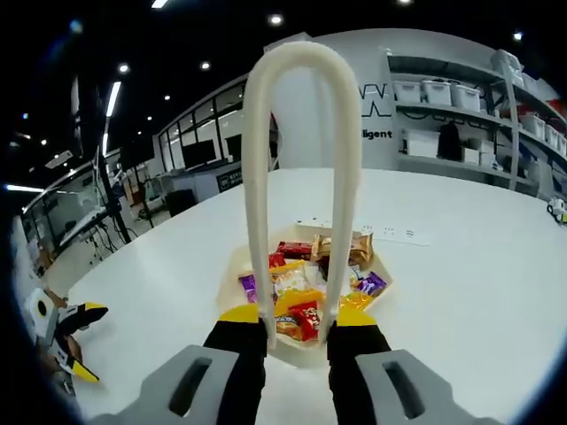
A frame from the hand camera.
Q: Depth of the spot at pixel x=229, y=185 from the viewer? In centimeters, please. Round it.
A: Around 217 cm
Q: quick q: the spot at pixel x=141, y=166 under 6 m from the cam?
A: Yes
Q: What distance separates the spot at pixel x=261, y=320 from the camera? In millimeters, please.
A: Around 80 mm
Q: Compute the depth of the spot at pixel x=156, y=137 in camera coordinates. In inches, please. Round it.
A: Around 171 in
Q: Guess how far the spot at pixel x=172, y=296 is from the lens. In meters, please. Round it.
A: Around 0.24 m
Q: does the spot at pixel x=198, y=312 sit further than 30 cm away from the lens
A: No
